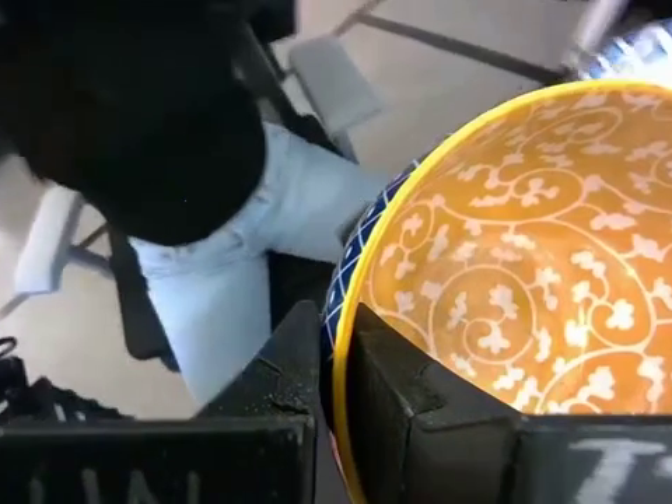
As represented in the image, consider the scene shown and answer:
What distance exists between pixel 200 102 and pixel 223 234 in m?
0.237

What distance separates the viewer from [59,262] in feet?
2.493

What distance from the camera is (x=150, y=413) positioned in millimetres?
1464

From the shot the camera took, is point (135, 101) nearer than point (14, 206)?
Yes

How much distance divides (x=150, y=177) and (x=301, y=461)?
2.157 ft

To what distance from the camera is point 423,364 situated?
7.5cm

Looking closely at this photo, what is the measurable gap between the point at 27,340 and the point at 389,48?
202.5 centimetres

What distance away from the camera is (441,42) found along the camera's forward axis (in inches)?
73.48

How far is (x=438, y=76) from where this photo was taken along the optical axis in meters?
1.759

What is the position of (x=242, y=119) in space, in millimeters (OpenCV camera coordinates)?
(-143, -202, 684)

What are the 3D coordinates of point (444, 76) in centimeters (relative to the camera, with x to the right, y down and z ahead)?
(40.4, -66.2, 174.6)

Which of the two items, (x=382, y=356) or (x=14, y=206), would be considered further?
(x=14, y=206)

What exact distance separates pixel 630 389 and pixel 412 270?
0.241 feet

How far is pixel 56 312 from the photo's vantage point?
1910 millimetres

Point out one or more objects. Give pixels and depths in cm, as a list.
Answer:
- seated person (200, 210): 70.9 cm

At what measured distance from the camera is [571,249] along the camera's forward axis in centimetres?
14.3

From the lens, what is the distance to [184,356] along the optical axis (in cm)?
75.8

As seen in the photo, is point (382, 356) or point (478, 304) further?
point (478, 304)
